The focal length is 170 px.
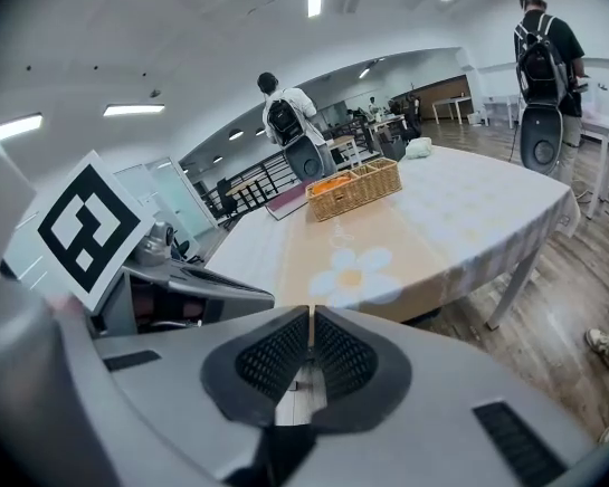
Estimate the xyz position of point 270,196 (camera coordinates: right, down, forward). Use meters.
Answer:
(-0.817, -1.134, 3.930)

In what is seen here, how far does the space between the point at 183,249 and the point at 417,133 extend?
460.8 cm

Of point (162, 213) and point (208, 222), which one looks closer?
point (162, 213)

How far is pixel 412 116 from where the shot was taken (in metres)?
2.167

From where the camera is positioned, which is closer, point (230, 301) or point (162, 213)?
point (230, 301)

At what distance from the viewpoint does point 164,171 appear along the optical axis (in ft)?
10.090

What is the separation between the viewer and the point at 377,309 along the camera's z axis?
0.820 feet

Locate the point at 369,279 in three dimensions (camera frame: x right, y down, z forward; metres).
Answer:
(0.104, 0.061, 0.263)

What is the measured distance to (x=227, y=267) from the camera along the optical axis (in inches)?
21.18

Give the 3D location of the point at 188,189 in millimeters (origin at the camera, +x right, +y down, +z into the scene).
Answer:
(-2797, -1230, 3497)

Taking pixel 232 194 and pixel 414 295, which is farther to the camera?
pixel 232 194

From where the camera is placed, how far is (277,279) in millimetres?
369

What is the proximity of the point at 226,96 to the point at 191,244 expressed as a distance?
316.1cm

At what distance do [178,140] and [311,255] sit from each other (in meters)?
4.544

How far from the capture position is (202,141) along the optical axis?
3.024 meters

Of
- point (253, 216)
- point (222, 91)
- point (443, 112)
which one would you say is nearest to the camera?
point (253, 216)

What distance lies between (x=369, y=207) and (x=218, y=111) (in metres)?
3.960

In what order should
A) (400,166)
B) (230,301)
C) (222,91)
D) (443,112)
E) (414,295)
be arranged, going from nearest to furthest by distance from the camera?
1. (230,301)
2. (414,295)
3. (400,166)
4. (222,91)
5. (443,112)

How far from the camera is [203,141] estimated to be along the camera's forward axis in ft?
9.924

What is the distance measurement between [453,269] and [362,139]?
4.336m

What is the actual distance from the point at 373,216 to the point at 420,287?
0.693ft

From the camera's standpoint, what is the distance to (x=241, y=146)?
424.4 centimetres

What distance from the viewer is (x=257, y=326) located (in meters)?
0.080
